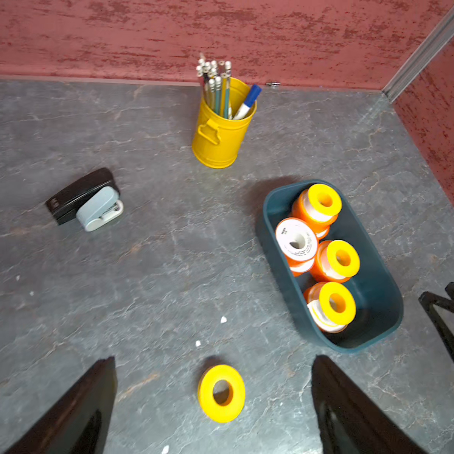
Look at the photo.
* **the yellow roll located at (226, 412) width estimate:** 6.0 centimeters.
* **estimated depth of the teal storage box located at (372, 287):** 42.0 centimeters.
